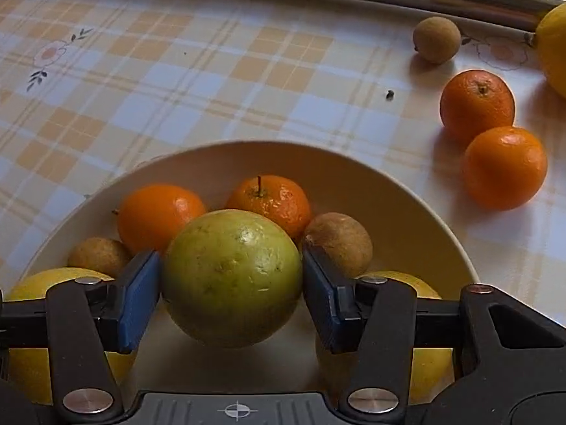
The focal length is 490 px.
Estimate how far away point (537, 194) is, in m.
0.193
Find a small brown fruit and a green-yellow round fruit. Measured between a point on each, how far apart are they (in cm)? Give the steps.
Small brown fruit: pixel (338, 234), depth ≈ 17.8 cm
Green-yellow round fruit: pixel (230, 270), depth ≈ 11.7 cm
Offset in the image plane ≈ 4.1 cm
Depth offset = 17.8 - 11.7 = 6.1 cm
Distance = √(offset in the image plane² + depth offset²) = √(4.1² + 6.1²) = 7.3 cm
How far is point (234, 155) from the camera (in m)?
0.221
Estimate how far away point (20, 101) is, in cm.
33.4
